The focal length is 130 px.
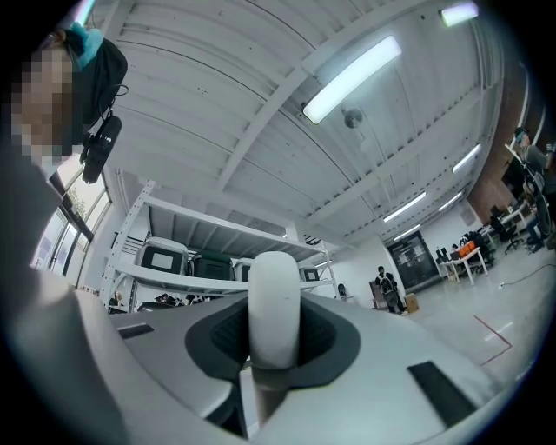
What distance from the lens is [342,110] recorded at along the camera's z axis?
0.950m

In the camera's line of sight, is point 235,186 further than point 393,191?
No

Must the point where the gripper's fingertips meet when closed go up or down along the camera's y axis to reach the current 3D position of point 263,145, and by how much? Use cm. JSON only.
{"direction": "up", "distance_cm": 96.3}

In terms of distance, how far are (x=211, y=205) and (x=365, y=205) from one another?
3138 millimetres

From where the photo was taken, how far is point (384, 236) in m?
3.855

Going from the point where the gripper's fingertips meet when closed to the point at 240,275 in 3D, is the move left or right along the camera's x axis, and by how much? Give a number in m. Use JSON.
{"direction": "left", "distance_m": 0.278}

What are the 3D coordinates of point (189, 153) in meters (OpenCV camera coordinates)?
(-1.054, -0.831, 1.289)

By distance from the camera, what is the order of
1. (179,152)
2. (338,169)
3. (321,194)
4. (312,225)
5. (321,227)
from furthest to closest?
(321,227) > (312,225) > (321,194) > (338,169) > (179,152)

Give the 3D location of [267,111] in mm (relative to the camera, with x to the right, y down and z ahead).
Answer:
(-100, -1025, 995)

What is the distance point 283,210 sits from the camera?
2.379 metres

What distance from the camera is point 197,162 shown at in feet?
4.613

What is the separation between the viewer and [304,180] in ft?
6.331

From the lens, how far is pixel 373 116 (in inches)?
44.63

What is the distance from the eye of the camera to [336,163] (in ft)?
5.680

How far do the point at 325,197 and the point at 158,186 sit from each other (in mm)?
2781

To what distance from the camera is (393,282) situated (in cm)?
266.2

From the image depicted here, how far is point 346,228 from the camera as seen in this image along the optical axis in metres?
3.387

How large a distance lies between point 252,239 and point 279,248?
1.197 feet

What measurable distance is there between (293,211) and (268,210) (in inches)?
23.50

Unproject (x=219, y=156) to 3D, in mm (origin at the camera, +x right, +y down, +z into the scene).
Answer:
(-709, -809, 1411)

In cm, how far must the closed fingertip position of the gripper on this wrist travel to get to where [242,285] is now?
77.4

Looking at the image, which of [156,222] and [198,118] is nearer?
[156,222]

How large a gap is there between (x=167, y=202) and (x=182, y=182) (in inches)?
42.23

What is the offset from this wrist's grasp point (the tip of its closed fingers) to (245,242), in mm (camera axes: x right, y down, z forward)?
(-291, 124, 1068)

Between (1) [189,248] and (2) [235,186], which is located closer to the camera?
(1) [189,248]

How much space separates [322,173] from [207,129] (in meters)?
1.631

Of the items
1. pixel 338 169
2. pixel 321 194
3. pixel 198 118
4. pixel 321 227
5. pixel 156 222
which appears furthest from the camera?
pixel 321 227
